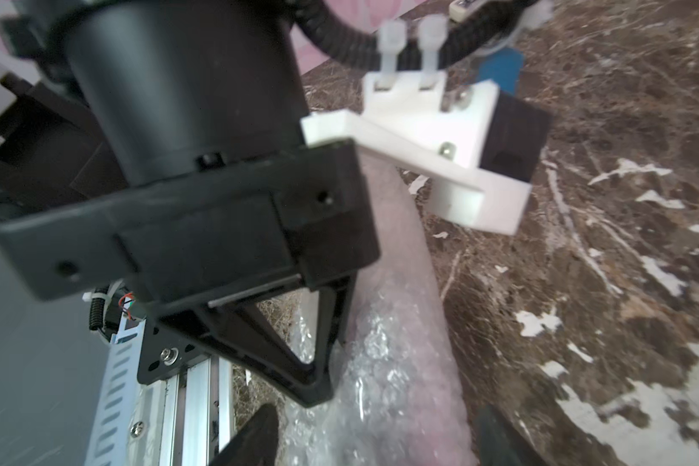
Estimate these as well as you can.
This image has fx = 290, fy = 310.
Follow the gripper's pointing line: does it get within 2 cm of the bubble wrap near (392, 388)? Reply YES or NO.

YES

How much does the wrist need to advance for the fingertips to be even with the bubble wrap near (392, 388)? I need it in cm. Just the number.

1.7

